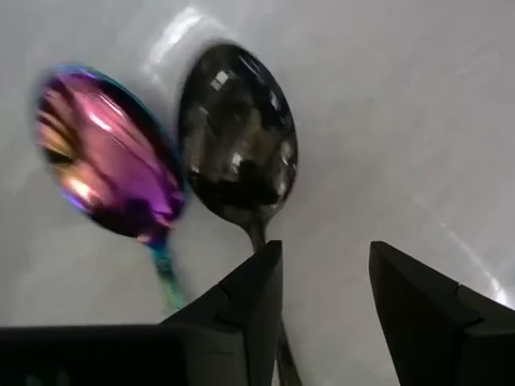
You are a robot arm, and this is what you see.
Query: The glossy black spoon width? Use centimetres. Number only.
Result: 4.9
Query: The teal handle near (164, 272) is how far from the glossy black spoon near (238, 135)? Use centimetres. Number only.
Result: 7.7
Query: The glossy black spoon — real length? Use centimetres. Number only.
Result: 7.5
